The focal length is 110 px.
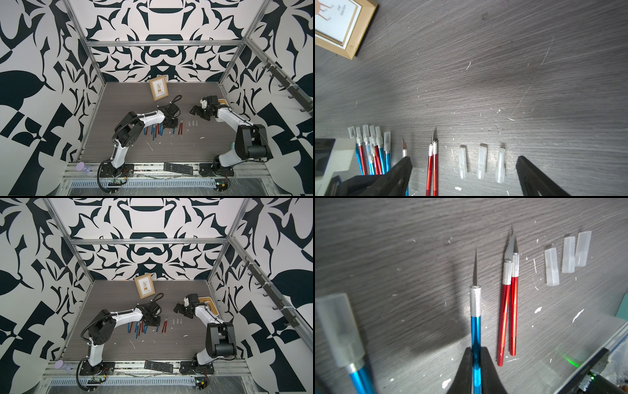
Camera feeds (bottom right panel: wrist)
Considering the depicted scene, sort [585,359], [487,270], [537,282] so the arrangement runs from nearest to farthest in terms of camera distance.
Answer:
1. [487,270]
2. [537,282]
3. [585,359]

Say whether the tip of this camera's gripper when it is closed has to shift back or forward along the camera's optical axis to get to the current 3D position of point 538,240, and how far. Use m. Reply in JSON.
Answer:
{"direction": "forward", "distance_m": 0.022}

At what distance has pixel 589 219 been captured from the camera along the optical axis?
14.5 cm

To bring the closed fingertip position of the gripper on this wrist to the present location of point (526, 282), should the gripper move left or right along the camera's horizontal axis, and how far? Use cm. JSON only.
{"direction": "right", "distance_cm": 6.0}

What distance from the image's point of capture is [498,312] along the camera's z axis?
0.389ft

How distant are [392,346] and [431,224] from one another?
0.294 feet

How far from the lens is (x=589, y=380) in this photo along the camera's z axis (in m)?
0.246

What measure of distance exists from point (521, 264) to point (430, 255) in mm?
89

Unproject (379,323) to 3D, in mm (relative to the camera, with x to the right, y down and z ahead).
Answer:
(-67, 21, 77)

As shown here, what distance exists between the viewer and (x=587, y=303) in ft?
0.650

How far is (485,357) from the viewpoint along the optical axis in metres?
0.079

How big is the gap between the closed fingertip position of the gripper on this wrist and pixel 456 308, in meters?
0.040

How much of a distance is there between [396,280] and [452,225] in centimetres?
5.4

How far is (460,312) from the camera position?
100 mm

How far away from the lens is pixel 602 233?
16.5cm

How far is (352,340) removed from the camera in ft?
0.220

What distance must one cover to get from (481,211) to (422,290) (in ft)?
0.244

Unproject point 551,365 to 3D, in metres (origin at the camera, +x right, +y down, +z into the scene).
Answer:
(0.141, 0.124, 0.199)

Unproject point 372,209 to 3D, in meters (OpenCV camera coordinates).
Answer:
(-0.058, -0.044, 0.062)

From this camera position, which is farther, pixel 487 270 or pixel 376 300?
pixel 487 270

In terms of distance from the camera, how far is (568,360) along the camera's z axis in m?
0.226

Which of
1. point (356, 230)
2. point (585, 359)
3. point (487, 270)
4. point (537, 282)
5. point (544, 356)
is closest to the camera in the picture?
point (356, 230)

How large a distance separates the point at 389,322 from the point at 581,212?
0.233m

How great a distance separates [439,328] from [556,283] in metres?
0.138

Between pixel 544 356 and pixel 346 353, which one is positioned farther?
pixel 544 356

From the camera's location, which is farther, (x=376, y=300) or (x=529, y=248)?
(x=529, y=248)

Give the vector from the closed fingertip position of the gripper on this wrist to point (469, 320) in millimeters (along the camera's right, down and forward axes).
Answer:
(-4, -25, 11)
